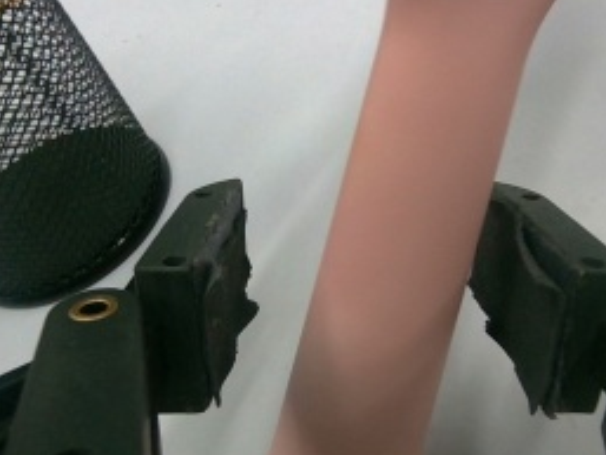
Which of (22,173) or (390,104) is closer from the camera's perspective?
(390,104)

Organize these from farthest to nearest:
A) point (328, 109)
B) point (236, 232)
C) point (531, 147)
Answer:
point (328, 109)
point (531, 147)
point (236, 232)

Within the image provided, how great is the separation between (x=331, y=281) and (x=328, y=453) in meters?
0.034

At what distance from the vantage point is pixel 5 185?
14.4 centimetres

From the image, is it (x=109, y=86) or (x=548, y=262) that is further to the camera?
(x=109, y=86)

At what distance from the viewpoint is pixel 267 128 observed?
200mm

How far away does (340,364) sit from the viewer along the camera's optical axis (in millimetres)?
85

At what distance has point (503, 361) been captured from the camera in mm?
120

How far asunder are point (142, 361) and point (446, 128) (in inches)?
2.30

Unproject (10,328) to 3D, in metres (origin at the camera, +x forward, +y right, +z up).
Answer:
(0.170, -0.095, -0.033)

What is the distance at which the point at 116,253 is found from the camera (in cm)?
17.2

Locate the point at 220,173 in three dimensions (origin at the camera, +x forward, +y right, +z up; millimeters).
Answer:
(191, -30, 20)

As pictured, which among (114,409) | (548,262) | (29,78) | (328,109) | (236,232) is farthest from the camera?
(328,109)

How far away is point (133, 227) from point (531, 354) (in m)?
0.135

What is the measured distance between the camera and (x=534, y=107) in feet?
0.558

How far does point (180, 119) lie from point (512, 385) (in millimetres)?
166

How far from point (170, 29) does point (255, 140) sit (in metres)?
0.113

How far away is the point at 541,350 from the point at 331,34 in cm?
18.7

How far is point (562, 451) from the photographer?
104mm

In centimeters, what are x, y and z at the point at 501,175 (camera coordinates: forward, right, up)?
(15.5, 6.1, 1.6)

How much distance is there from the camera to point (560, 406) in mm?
76

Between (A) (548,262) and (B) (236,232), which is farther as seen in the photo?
(B) (236,232)

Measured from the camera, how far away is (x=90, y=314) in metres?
0.074
